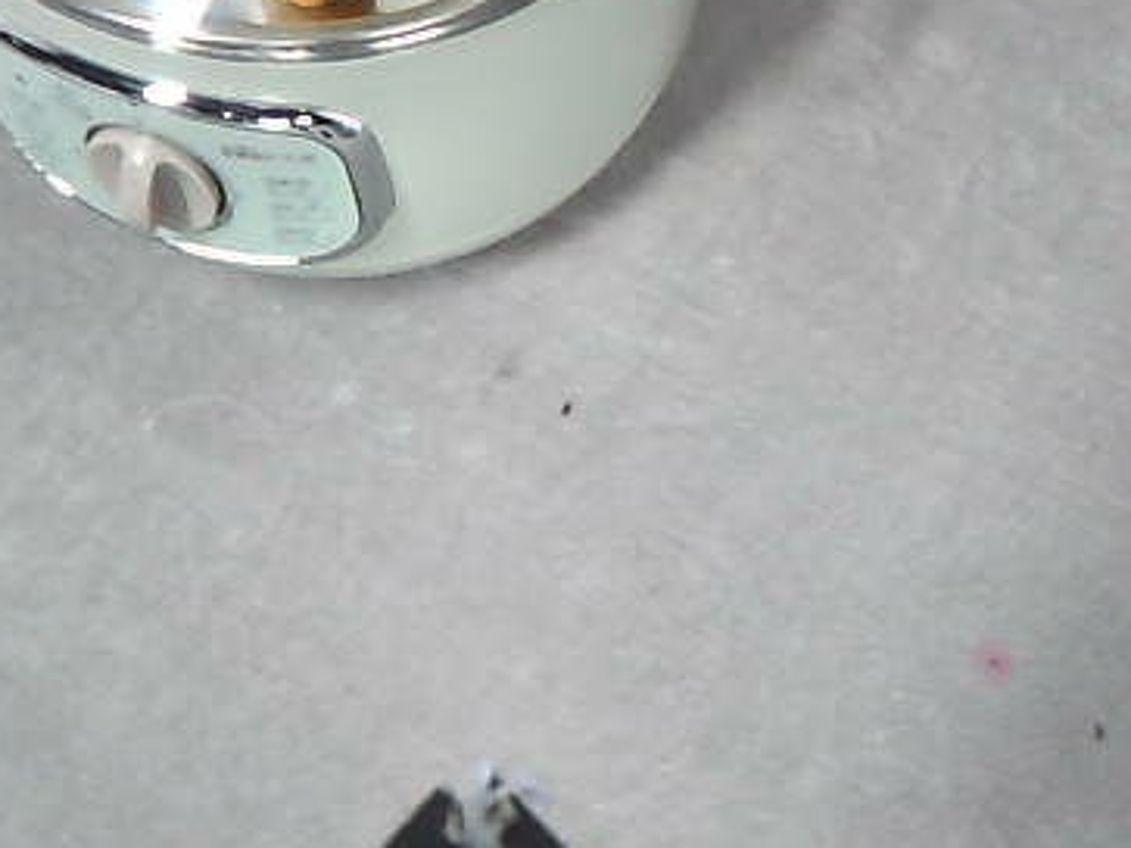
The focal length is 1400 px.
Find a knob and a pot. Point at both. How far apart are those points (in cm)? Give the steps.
Knob: pixel (160, 188), depth ≈ 38.7 cm
Pot: pixel (381, 132), depth ≈ 36.9 cm
Gap in the image plane ≈ 6.3 cm
Depth gap = 38.7 - 36.9 = 1.8 cm
Total distance = √(gap in the image plane² + depth gap²) = √(6.3² + 1.8²) = 6.6 cm
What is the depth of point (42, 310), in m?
0.47
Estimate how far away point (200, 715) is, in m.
0.44
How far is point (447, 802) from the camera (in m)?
0.14
